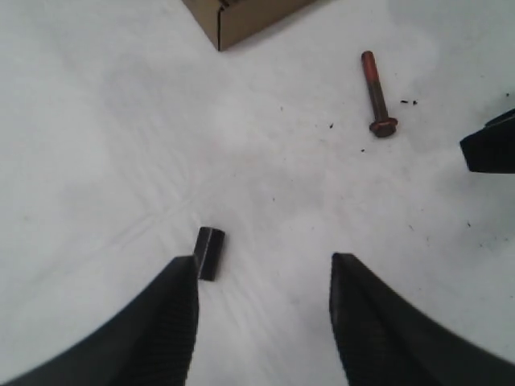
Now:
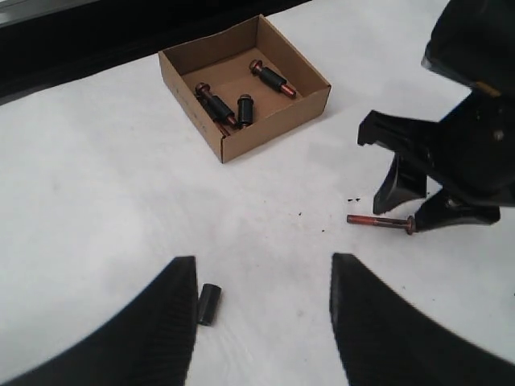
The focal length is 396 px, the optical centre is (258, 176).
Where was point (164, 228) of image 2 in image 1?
[142, 147]
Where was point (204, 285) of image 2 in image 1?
[201, 229]
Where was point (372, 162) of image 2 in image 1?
[432, 48]
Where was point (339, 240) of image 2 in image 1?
[385, 161]
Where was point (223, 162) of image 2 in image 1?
[220, 49]
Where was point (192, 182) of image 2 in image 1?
[178, 79]
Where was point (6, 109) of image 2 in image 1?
out of view
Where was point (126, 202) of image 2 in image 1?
[85, 109]
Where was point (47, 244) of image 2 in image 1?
out of view
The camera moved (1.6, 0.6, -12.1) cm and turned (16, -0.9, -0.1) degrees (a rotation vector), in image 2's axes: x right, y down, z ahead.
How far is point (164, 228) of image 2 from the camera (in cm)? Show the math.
Same point in image 1: (142, 147)
Lens distortion: small
With the camera's turn undone = (142, 147) rotated by (-16, 0.9, 0.1) degrees = (147, 258)
Parallax in y = 258 - 228 = 30 px
Pixels from centre = 258 - 176 = 82 px
Depth = (focal length * move down - pixels from centre * move ahead) / parallax = (396 * 0.6 - 82 * (-12.1)) / 30 = (237.6 - (-992.2)) / 30 = 1229.8 / 30 = 41.0 cm
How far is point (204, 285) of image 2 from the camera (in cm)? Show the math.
Same point in image 1: (201, 229)
Lens distortion: small
With the camera's turn undone = (201, 229) rotated by (-16, 0.9, 0.1) degrees = (203, 349)
Parallax in y = 349 - 285 = 64 px
Pixels from centre = 349 - 176 = 173 px
Depth = (focal length * move down - pixels from centre * move ahead) / parallax = (396 * 0.6 - 173 * (-12.1)) / 64 = (237.6 - (-2093.3)) / 64 = 2330.9 / 64 = 36.4 cm
